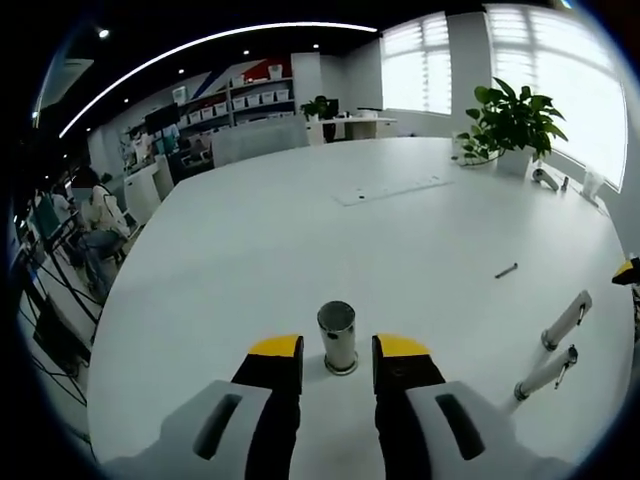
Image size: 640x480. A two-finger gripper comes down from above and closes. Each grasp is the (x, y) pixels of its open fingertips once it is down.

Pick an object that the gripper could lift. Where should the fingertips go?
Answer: [[305, 344], [371, 338]]

